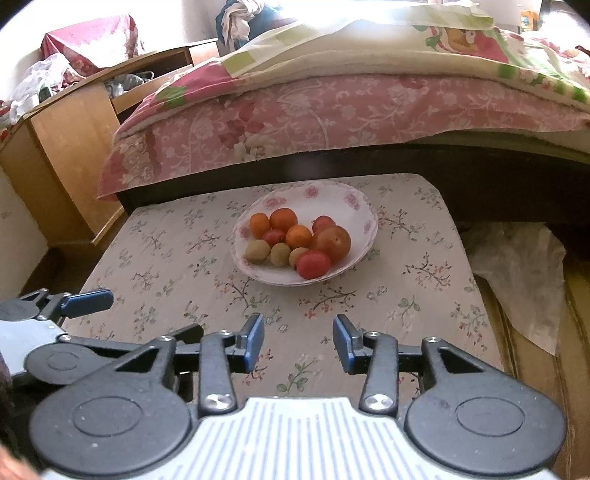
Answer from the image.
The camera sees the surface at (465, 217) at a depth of 44.3 cm.
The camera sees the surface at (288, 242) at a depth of 31.9 cm.
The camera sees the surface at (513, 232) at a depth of 51.6 cm.
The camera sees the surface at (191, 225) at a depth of 43.9 cm.
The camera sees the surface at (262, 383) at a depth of 24.0 cm.
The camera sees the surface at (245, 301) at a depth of 31.1 cm.
